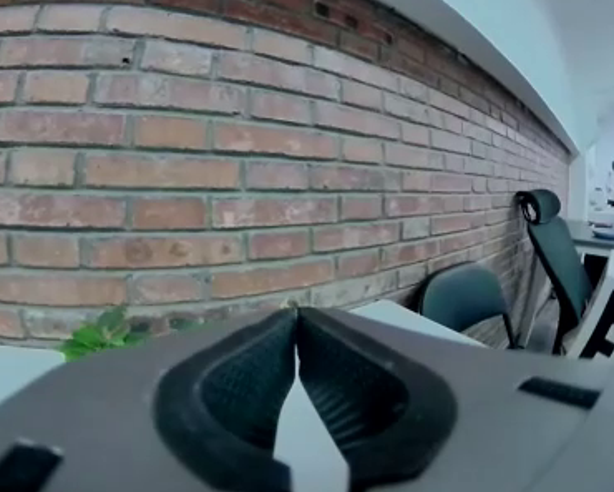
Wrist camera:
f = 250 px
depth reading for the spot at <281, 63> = 347 mm
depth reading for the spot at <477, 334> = 938 mm
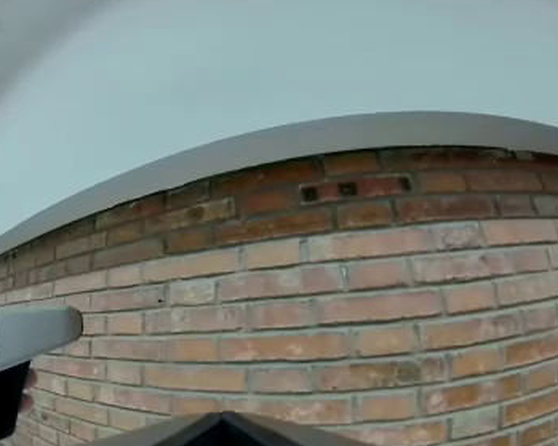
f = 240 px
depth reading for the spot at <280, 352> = 379 mm
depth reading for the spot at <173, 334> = 412 mm
